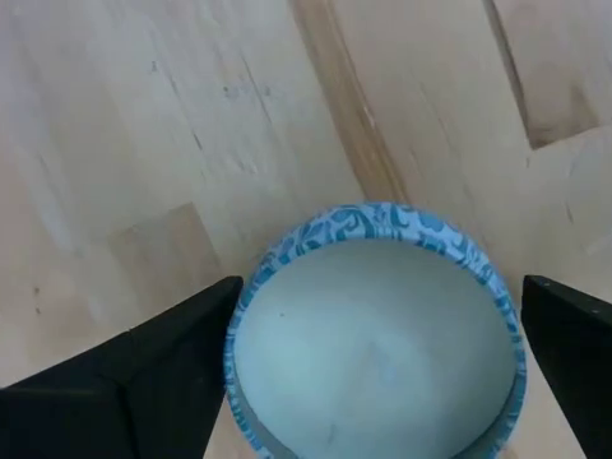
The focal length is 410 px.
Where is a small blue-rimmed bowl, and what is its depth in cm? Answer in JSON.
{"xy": [339, 343], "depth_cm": 8.6}
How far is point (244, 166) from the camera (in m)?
0.108
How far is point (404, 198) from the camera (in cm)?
10.6
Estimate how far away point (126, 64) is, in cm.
10.6
